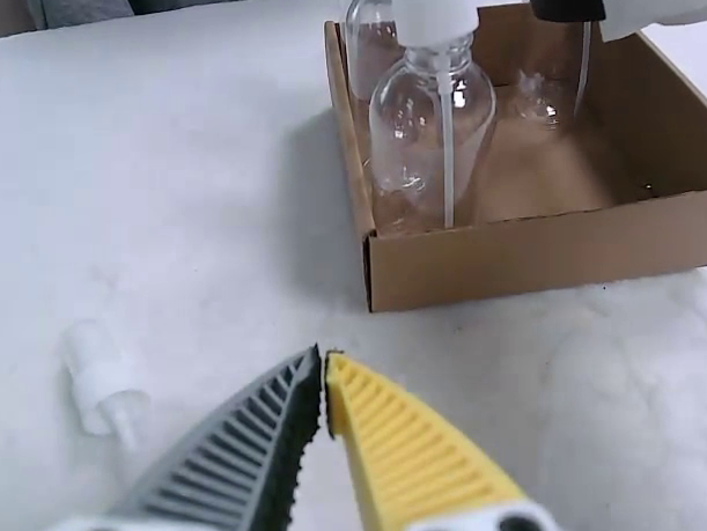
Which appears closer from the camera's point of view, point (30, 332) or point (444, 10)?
point (444, 10)

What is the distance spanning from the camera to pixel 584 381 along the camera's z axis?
197mm

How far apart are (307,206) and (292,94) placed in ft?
0.308

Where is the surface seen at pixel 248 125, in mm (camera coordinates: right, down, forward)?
(-60, -80, 297)

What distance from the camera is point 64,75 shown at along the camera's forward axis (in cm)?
33.4

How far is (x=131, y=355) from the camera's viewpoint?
210 millimetres

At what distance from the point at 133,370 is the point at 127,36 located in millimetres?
262

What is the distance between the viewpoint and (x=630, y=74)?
9.76 inches

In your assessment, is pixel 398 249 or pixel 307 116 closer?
pixel 398 249

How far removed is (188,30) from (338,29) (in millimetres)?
156

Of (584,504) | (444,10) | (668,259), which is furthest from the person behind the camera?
(668,259)

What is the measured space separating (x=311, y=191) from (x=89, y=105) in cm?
15.6

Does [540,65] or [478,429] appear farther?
[540,65]

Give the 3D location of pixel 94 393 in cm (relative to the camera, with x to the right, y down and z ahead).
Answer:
(-9.9, 4.9, 20.1)

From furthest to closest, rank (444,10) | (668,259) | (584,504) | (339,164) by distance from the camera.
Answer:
(339,164) > (668,259) > (584,504) > (444,10)

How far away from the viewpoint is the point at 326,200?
10.20 inches

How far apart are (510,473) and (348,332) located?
78 millimetres

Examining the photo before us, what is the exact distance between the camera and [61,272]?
237mm

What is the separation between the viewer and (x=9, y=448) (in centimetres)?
18.8

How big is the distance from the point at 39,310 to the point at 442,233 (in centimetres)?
17.3

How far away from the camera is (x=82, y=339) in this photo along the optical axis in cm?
21.5

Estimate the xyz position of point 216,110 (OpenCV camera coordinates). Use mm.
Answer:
(-80, -91, 306)

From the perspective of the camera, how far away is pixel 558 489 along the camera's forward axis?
174 mm
